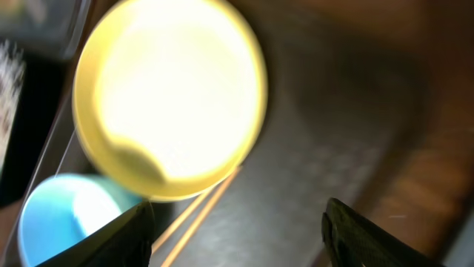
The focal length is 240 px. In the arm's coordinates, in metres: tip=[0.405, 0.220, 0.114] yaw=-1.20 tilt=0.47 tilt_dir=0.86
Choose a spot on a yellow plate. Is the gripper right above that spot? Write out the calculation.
Yellow plate: pixel (170, 95)
Spot straight below the gripper: (267, 169)
Gap right in the picture ≈ -0.092 m
Gap up in the picture ≈ 0.067 m
Picture right, in the arm's axes = (cos(yaw), sin(yaw)) = (cos(-1.20), sin(-1.20)) = (0.362, -0.932)
Picture up, in the arm's axes = (-sin(yaw), cos(yaw)) = (0.932, 0.362)
Move = gap right × picture right + gap up × picture up = -0.092 × (0.362, -0.932) + 0.067 × (0.932, 0.362) = (0.029, 0.110) m
Target = tip + move = (0.405, 0.220) + (0.029, 0.110) = (0.434, 0.330) m
Length of the move = √(0.029² + 0.110²) = 0.114 m
Lined up (within 0.02 m)? 0.114 ≥ 0.02, so no
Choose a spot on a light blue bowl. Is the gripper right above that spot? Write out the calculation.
Light blue bowl: pixel (76, 202)
Spot straight below the gripper: (267, 169)
Gap right in the picture ≈ -0.202 m
Gap up in the picture ≈ -0.045 m
Picture right, in the arm's axes = (cos(yaw), sin(yaw)) = (cos(-1.20), sin(-1.20)) = (0.362, -0.932)
Picture up, in the arm's axes = (-sin(yaw), cos(yaw)) = (0.932, 0.362)
Move = gap right × picture right + gap up × picture up = -0.202 × (0.362, -0.932) + (-0.045) × (0.932, 0.362) = (-0.115, 0.172) m
Target = tip + move = (0.405, 0.220) + (-0.115, 0.172) = (0.290, 0.392) m
Length of the move = √((-0.115)² + 0.172²) = 0.207 m
Lined up (within 0.02 m)? 0.207 ≥ 0.02, so no
